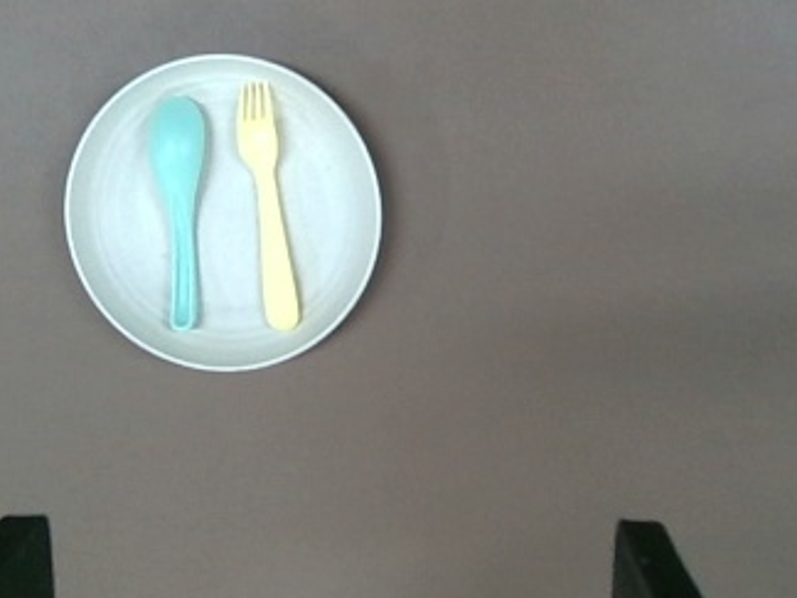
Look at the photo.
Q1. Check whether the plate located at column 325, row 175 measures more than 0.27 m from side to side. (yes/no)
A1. no

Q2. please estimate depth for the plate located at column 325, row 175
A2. 611 mm

